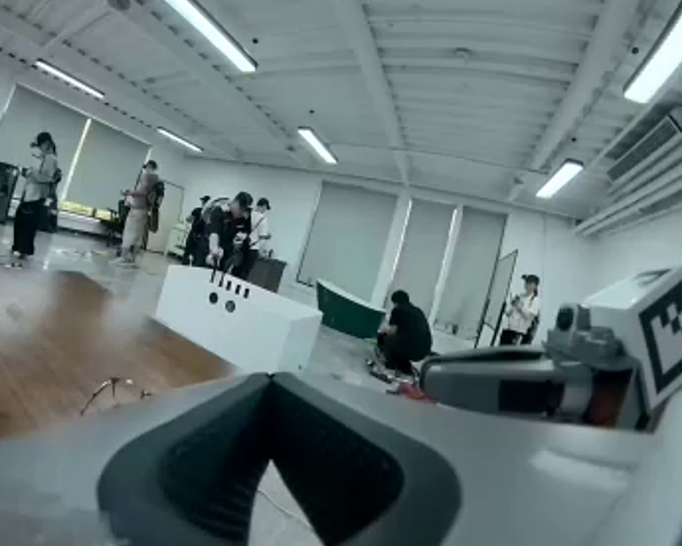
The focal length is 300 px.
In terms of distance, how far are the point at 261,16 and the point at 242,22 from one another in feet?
0.73

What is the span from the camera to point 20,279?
597 millimetres

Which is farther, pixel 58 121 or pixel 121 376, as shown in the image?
pixel 58 121

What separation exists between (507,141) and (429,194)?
1.58 m

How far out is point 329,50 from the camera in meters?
2.28

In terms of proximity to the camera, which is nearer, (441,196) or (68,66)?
(68,66)

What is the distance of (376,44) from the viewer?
6.919ft

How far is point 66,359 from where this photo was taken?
441 millimetres

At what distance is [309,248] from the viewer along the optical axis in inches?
190.66

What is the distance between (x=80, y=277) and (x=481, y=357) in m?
1.23

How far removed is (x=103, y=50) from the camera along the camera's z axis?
2.30 m

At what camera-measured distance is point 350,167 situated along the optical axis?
4550 millimetres

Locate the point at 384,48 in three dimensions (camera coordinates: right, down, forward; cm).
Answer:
(46.3, -184.3, 214.3)

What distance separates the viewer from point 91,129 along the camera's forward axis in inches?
128.76

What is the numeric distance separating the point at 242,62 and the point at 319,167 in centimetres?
266.0

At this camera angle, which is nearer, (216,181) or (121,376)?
(121,376)

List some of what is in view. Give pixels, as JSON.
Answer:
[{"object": "glasses", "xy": [115, 392]}]

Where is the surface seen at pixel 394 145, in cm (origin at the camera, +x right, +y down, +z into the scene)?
(72.0, -156.6, 361.0)
